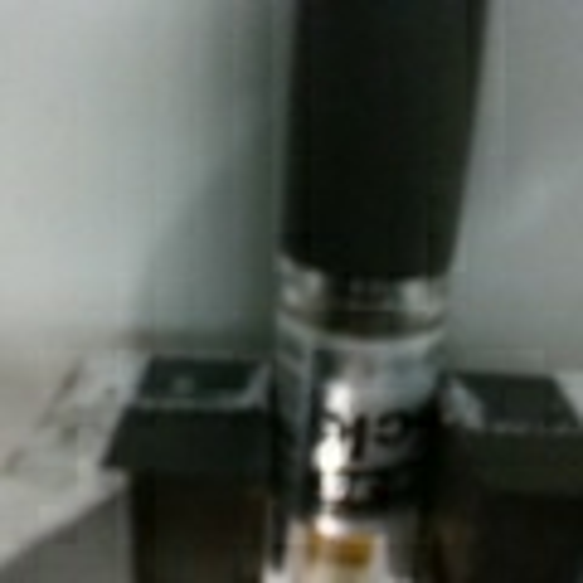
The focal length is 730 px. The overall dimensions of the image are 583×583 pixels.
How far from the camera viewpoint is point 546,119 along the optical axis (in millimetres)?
96

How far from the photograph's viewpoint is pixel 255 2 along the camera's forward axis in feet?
0.29
